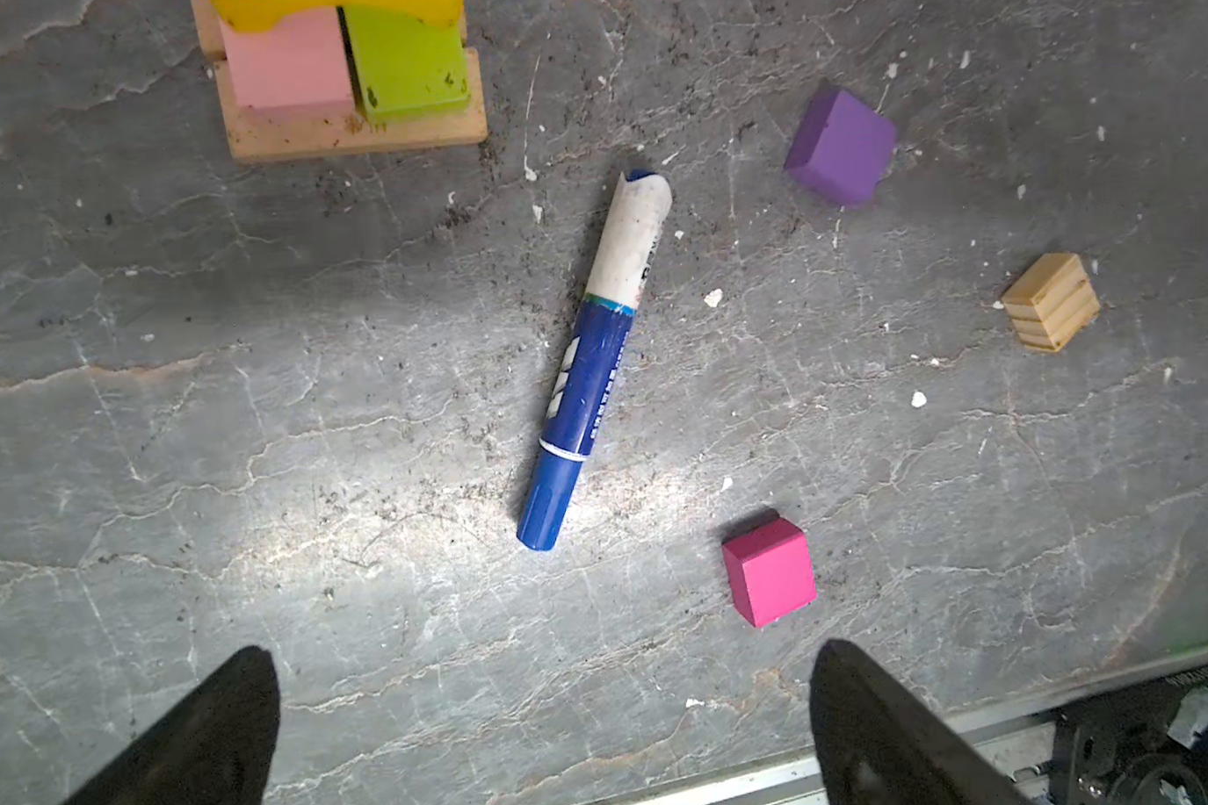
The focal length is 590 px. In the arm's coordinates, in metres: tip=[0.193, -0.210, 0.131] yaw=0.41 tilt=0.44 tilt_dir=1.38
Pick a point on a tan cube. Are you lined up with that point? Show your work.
Tan cube: pixel (1052, 301)
Going straight down, the gripper lands at: (452, 465)
Error right in the picture ≈ 0.259 m
Error up in the picture ≈ 0.053 m
Picture right, in the arm's axes = (cos(yaw), sin(yaw)) = (cos(0.41), sin(0.41)) = (0.917, 0.399)
Picture up, in the arm's axes = (-sin(yaw), cos(yaw)) = (-0.399, 0.917)
Move = error right × picture right + error up × picture up = 0.259 × (0.917, 0.399) + 0.053 × (-0.399, 0.917) = (0.216, 0.152) m
Target = tip + move = (0.193, -0.210) + (0.216, 0.152) = (0.409, -0.058) m
Length of the move = √(0.216² + 0.152²) = 0.264 m
Lined up (within 0.02 m)? 0.264 ≥ 0.02, so no
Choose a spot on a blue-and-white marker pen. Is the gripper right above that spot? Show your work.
Blue-and-white marker pen: pixel (595, 361)
Going straight down, the gripper lands at: (452, 465)
Error right in the picture ≈ 0.047 m
Error up in the picture ≈ 0.036 m
Picture right, in the arm's axes = (cos(yaw), sin(yaw)) = (cos(0.41), sin(0.41)) = (0.917, 0.399)
Picture up, in the arm's axes = (-sin(yaw), cos(yaw)) = (-0.399, 0.917)
Move = error right × picture right + error up × picture up = 0.047 × (0.917, 0.399) + 0.036 × (-0.399, 0.917) = (0.029, 0.052) m
Target = tip + move = (0.193, -0.210) + (0.029, 0.052) = (0.222, -0.158) m
Length of the move = √(0.029² + 0.052²) = 0.060 m
Lined up (within 0.02 m)? 0.060 ≥ 0.02, so no
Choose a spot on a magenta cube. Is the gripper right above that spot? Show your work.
Magenta cube: pixel (769, 569)
Going straight down, the gripper lands at: (452, 465)
Error right in the picture ≈ 0.123 m
Error up in the picture ≈ -0.045 m
Picture right, in the arm's axes = (cos(yaw), sin(yaw)) = (cos(0.41), sin(0.41)) = (0.917, 0.399)
Picture up, in the arm's axes = (-sin(yaw), cos(yaw)) = (-0.399, 0.917)
Move = error right × picture right + error up × picture up = 0.123 × (0.917, 0.399) + (-0.045) × (-0.399, 0.917) = (0.131, 0.008) m
Target = tip + move = (0.193, -0.210) + (0.131, 0.008) = (0.324, -0.202) m
Length of the move = √(0.131² + 0.008²) = 0.131 m
Lined up (within 0.02 m)? 0.131 ≥ 0.02, so no
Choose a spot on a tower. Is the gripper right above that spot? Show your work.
Tower: pixel (344, 33)
Going straight down, the gripper lands at: (452, 465)
Error right in the picture ≈ -0.030 m
Error up in the picture ≈ 0.123 m
Picture right, in the arm's axes = (cos(yaw), sin(yaw)) = (cos(0.41), sin(0.41)) = (0.917, 0.399)
Picture up, in the arm's axes = (-sin(yaw), cos(yaw)) = (-0.399, 0.917)
Move = error right × picture right + error up × picture up = -0.030 × (0.917, 0.399) + 0.123 × (-0.399, 0.917) = (-0.077, 0.101) m
Target = tip + move = (0.193, -0.210) + (-0.077, 0.101) = (0.116, -0.109) m
Length of the move = √((-0.077)² + 0.101²) = 0.127 m
Lined up (within 0.02 m)? 0.127 ≥ 0.02, so no
